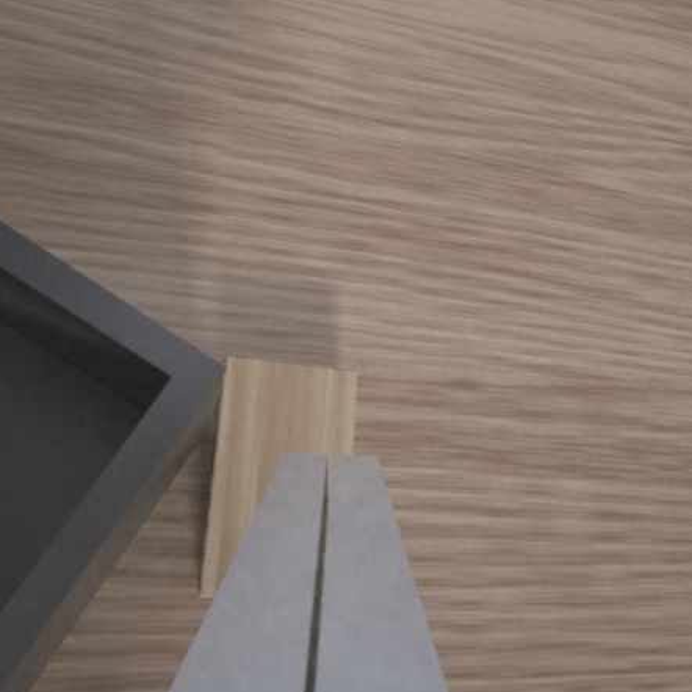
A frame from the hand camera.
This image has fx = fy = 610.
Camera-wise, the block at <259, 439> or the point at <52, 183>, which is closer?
block at <259, 439>
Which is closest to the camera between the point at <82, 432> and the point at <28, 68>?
point at <82, 432>
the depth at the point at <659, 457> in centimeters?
21.5
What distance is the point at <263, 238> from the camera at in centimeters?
19.8
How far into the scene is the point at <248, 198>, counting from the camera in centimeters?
20.0
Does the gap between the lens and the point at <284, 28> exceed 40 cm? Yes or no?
No.
